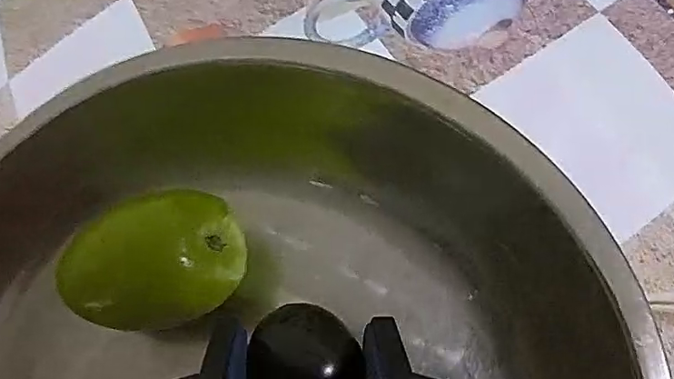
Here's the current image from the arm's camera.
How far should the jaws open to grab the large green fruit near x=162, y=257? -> 1.4 inches
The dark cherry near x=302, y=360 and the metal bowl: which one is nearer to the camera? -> the dark cherry
